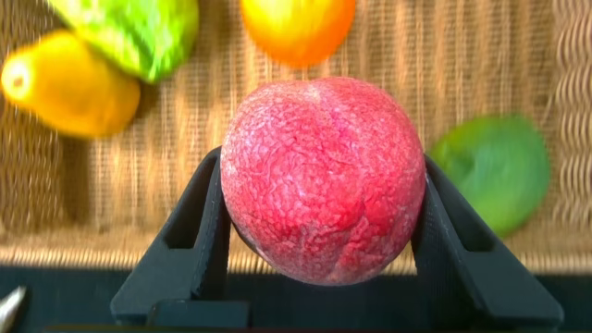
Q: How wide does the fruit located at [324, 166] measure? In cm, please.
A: 6.7 cm
